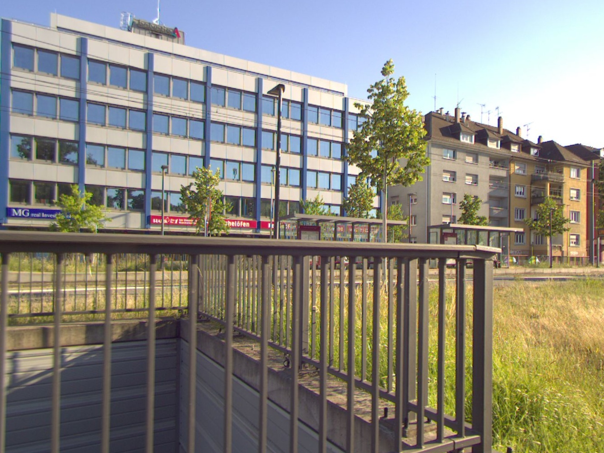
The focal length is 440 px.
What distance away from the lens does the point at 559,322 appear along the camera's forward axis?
25.4 ft

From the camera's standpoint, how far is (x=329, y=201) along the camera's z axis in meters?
47.9

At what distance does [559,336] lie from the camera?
682 cm

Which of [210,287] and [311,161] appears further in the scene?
[311,161]

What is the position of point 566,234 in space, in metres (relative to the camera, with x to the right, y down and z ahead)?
(39.78, 1.12, 65.26)

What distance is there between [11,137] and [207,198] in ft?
75.2

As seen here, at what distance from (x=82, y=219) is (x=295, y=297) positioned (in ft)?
106

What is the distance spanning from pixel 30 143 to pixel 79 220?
8149mm

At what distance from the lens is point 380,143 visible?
1009 centimetres

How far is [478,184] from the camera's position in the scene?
59.5 m

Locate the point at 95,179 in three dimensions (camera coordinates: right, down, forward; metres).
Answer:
(-16.92, -3.65, 36.73)

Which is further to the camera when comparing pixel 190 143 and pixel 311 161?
pixel 311 161

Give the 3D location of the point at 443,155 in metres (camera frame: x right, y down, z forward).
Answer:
(18.14, -8.79, 56.56)

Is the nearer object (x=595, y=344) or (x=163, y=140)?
(x=595, y=344)

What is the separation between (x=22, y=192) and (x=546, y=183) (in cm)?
6746

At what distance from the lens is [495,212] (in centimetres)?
6143

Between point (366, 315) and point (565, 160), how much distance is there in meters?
72.2

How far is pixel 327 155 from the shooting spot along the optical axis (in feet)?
157

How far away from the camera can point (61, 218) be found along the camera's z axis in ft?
104

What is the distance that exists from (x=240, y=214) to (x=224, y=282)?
1494 inches

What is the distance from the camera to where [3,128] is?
3385cm

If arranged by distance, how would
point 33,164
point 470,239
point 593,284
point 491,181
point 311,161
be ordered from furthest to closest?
point 491,181 → point 311,161 → point 33,164 → point 470,239 → point 593,284

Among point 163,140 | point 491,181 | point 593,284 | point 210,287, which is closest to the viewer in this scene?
point 210,287
